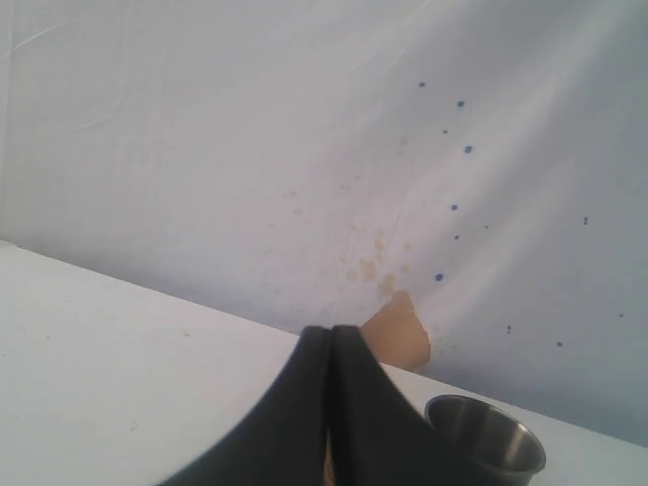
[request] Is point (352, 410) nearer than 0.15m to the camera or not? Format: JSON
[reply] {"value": true}
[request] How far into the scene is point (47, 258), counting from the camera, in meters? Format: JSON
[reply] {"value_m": 0.77}
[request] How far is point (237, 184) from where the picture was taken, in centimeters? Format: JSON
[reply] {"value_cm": 73}
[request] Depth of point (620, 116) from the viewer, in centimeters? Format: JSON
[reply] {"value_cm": 64}
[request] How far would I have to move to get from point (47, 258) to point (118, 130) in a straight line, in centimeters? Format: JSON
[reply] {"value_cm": 23}
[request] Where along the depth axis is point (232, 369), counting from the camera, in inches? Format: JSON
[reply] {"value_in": 23}
